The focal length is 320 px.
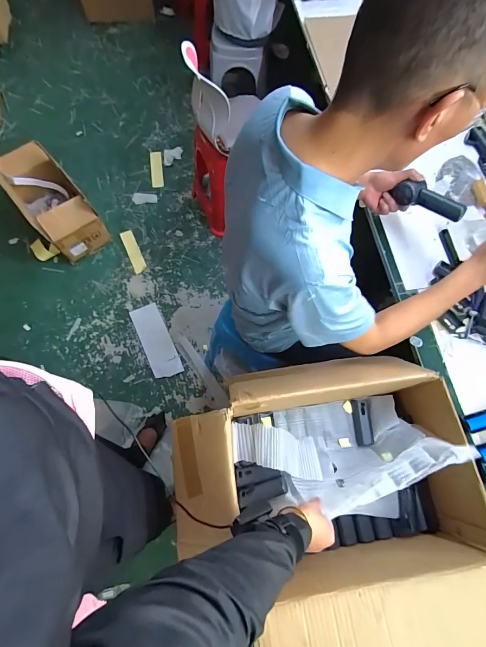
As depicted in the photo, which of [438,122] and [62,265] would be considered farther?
[62,265]

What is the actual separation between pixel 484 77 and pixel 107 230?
1648 mm

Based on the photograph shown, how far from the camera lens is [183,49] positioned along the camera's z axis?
1.10 m

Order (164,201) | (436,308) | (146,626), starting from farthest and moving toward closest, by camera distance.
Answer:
(164,201)
(436,308)
(146,626)

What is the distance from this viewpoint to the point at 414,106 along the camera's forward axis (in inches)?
15.35

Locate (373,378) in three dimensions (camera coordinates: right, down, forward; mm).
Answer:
(260, 109, 643)

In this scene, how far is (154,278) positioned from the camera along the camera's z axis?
1612 millimetres

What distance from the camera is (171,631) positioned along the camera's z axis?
225 mm

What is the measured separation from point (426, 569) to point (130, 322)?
1345mm

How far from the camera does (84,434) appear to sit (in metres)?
0.43

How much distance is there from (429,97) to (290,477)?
2.157ft

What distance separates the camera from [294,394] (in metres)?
0.62

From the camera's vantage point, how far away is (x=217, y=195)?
170.5cm

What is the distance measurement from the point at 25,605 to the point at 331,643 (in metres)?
0.54

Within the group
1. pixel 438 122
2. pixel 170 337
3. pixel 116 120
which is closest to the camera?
pixel 438 122

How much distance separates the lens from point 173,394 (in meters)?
1.39

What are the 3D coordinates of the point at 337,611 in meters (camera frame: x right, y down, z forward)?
(0.145, 0.444, 0.499)

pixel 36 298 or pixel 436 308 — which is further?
pixel 36 298

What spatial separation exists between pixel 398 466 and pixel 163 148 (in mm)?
2045

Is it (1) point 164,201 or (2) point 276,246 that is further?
(1) point 164,201

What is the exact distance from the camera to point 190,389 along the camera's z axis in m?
1.40

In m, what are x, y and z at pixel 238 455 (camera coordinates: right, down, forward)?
(-0.009, 0.291, 0.714)

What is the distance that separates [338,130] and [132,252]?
141.7 centimetres
